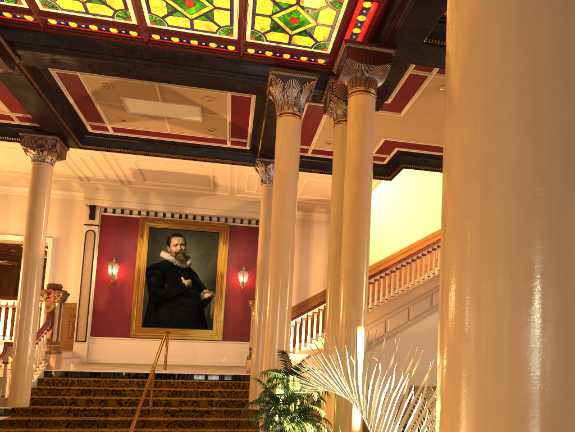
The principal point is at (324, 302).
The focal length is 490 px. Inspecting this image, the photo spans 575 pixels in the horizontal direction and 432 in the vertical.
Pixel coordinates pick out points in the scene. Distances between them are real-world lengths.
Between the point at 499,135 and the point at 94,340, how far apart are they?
14.3 m

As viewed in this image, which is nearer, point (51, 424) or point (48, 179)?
point (51, 424)

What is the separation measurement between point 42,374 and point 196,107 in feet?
19.7

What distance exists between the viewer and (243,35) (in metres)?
6.30

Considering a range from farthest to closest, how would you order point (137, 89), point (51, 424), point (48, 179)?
1. point (48, 179)
2. point (51, 424)
3. point (137, 89)

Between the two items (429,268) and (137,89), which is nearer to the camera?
(137,89)

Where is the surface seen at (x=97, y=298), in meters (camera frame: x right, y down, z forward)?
(-6.37, -0.12, 13.65)

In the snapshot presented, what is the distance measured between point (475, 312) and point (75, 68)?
763cm

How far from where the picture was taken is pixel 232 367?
13.3m

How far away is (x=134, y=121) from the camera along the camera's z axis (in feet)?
29.6

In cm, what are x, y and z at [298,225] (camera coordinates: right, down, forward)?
(-89, -240, 1518)

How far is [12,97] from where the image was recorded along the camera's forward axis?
8.27 metres

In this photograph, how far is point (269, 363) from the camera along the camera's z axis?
21.1 feet

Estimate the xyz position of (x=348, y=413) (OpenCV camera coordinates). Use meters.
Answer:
(0.29, 1.29, 5.72)

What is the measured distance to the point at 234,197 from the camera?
546 inches

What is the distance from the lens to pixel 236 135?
9464 mm

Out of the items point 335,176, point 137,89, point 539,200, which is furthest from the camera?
point 137,89

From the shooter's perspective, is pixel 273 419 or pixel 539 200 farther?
pixel 273 419

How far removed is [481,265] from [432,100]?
304 inches

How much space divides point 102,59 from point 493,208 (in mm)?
7174

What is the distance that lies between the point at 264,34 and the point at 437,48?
2.22 metres

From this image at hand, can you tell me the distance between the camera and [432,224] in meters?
16.1

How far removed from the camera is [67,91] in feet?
26.3
